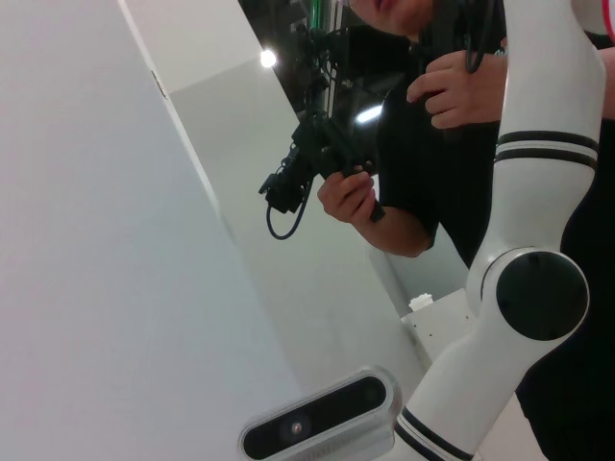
closest to lens, point (129,244) or point (223,30) = point (129,244)
which nearer point (13,367) or point (324,221) = point (13,367)
viewer distance to point (84,228) = 75.9 centimetres
viewer distance to point (224,236) = 77.3 centimetres
depth of point (564,179) = 37.4 centimetres
point (224,236)–point (564,179) distance = 48.3 centimetres
real distance point (13,367) to point (324,221) = 138.7 centimetres
